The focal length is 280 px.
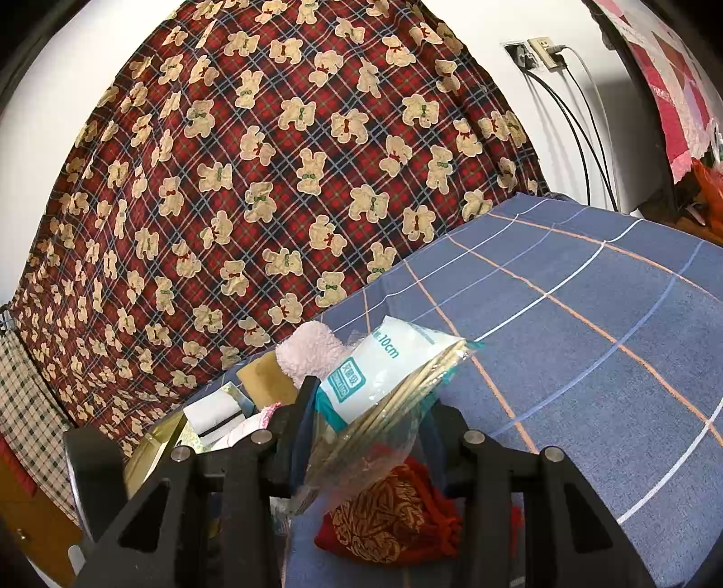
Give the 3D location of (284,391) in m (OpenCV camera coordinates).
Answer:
(-0.079, 0.099, 0.265)

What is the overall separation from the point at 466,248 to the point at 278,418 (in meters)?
0.375

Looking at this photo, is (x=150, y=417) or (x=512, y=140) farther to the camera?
(x=150, y=417)

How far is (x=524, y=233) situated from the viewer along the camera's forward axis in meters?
0.317

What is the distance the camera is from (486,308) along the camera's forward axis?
24.7 cm

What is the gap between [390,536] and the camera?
0.296ft

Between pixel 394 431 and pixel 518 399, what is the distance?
0.105 meters

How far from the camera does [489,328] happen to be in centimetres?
22.1

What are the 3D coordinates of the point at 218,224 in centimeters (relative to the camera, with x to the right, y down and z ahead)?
(-25.5, -12.7, 44.1)

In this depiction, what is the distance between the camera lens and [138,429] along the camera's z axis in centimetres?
63.7

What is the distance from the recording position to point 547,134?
0.414m

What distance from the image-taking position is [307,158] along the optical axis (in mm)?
429

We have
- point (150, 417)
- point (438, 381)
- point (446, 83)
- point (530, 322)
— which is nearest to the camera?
point (438, 381)

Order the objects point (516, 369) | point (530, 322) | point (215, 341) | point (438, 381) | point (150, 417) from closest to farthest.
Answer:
point (438, 381) → point (516, 369) → point (530, 322) → point (215, 341) → point (150, 417)

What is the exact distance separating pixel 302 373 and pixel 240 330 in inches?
12.85

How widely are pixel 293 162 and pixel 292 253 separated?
163 millimetres

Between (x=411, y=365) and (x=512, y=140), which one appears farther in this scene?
(x=512, y=140)

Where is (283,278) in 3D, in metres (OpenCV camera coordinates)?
(-0.145, -0.029, 0.499)

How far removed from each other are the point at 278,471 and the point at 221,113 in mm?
536

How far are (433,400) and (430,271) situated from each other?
32.1 cm

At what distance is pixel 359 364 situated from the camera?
0.334 feet

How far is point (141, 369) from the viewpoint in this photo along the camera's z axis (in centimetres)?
51.8

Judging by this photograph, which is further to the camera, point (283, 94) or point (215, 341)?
point (215, 341)
